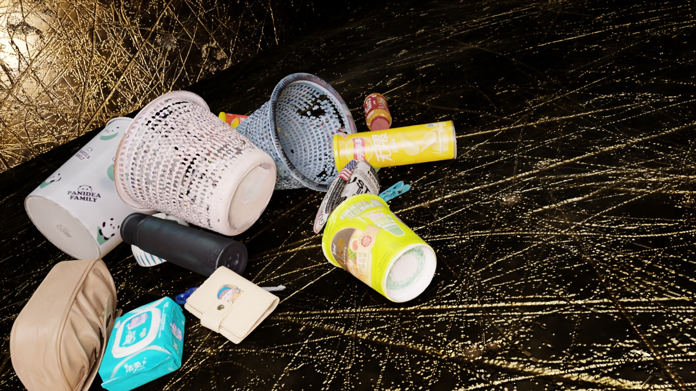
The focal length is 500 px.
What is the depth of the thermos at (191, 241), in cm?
83.7
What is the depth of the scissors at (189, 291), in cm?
72.9
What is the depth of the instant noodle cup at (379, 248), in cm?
63.1
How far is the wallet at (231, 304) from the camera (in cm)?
69.1
